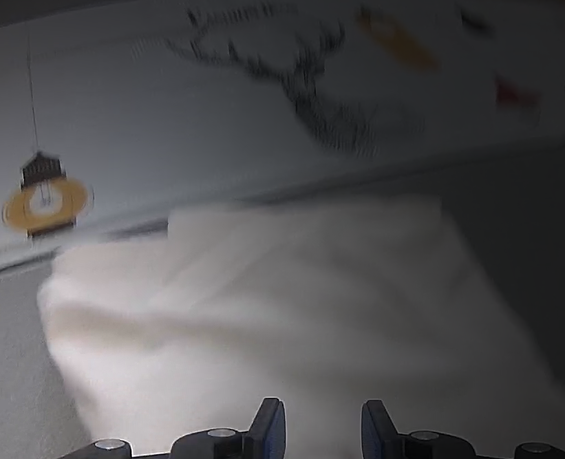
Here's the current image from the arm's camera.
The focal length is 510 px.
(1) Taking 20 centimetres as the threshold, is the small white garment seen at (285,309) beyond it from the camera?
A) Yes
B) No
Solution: A) Yes
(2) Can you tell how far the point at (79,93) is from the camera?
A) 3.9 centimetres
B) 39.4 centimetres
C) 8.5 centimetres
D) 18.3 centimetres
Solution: B) 39.4 centimetres
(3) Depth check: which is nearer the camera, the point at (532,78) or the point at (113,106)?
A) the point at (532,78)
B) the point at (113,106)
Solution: B) the point at (113,106)
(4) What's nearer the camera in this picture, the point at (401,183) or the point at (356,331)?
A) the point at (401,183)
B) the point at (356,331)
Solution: B) the point at (356,331)
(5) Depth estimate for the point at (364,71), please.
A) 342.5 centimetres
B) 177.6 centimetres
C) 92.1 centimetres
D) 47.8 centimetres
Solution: D) 47.8 centimetres
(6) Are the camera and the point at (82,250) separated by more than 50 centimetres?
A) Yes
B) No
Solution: B) No
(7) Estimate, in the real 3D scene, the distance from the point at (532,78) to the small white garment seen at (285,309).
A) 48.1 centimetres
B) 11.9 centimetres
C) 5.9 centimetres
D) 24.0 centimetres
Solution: A) 48.1 centimetres
